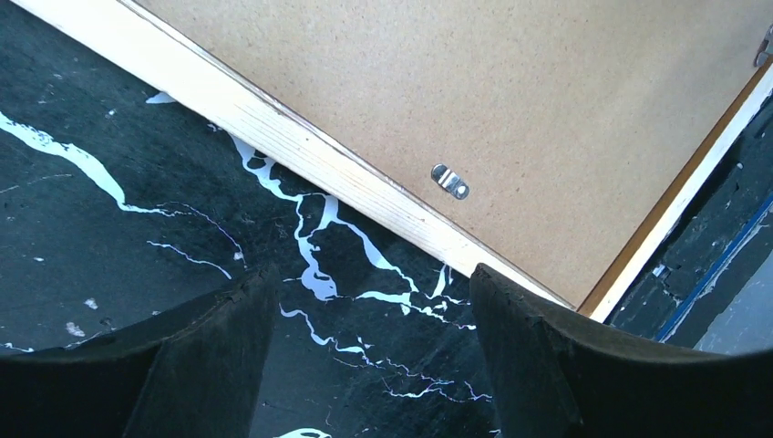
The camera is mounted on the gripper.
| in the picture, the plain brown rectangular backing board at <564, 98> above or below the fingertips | above |
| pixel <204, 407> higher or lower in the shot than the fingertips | lower |
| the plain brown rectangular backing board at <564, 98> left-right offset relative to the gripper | right: 88 millimetres |
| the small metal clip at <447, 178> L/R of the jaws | right |
